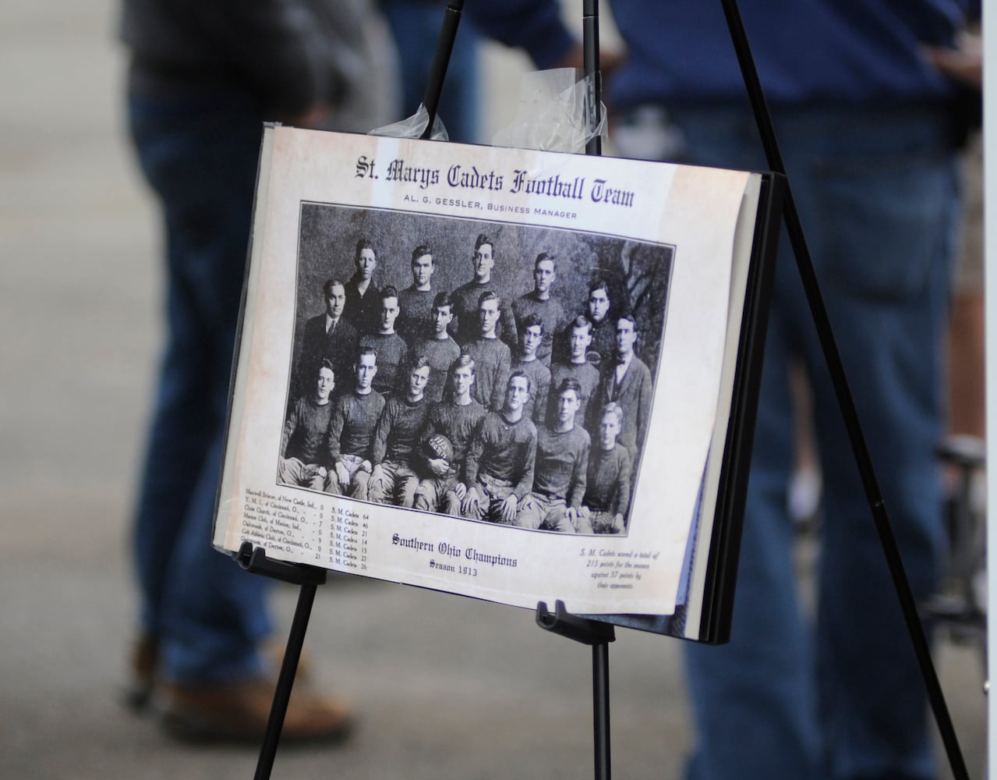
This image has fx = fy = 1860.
How far away does the brown shoe located at 249,713 sit from the point where this was shot? Answer in meters. -> 2.80
How far away does point 80,593 sit from the point where this was shot? Answer in meters. -> 3.56
How far away does the open book on easel sit from the point where this was shot? Answer in meters. -> 1.50
How far away does the vintage black and white team photo sit from the point where this was shot? Answer in meters. -> 1.51
How far away does point 145,636 sit from the point where this was shot? Answer in meters. -> 2.96
How far away does the blue jeans located at 196,384 sit from the point where this was shot? Answer in meters. -> 2.87
How far is the vintage black and white team photo located at 471,367 away from point 431,260? Answer in meters. -> 0.09
